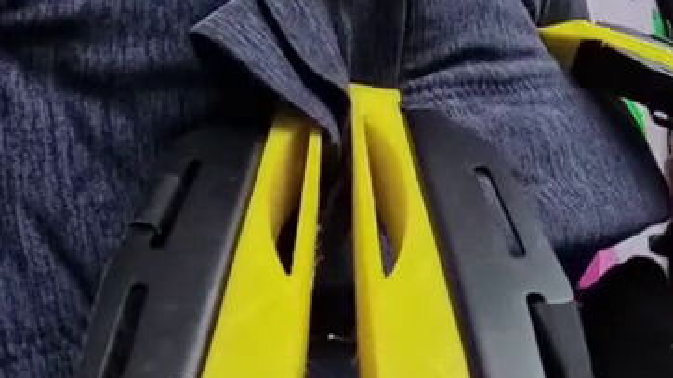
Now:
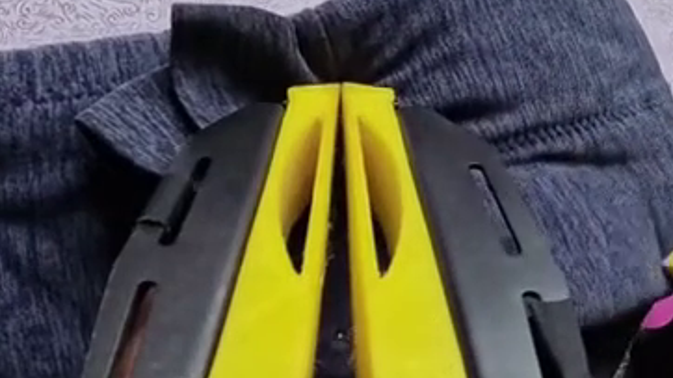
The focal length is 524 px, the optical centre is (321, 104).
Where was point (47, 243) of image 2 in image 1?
[122, 118]
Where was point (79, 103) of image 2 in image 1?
out of view
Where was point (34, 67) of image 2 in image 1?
out of view
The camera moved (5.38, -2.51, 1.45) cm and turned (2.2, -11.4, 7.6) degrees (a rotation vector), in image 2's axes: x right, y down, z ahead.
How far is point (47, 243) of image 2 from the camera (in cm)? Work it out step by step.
In image 1: (122, 118)
Lens distortion: too large to triangulate
Depth: about 13.7 cm
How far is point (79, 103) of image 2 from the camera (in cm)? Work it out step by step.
In image 1: out of view, so can't triangulate
Depth: about 14.9 cm
